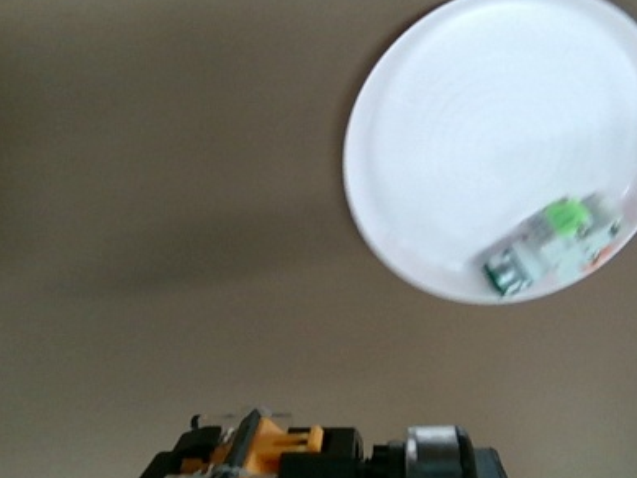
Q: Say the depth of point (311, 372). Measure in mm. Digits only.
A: 434
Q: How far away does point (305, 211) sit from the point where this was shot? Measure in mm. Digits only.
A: 381
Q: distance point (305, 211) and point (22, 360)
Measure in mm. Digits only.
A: 219
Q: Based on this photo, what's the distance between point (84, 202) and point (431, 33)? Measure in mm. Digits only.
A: 220
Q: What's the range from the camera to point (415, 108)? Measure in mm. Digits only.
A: 348
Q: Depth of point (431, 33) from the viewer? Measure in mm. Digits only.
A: 327
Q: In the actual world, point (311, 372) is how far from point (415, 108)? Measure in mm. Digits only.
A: 193
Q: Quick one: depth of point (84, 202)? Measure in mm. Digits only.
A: 382
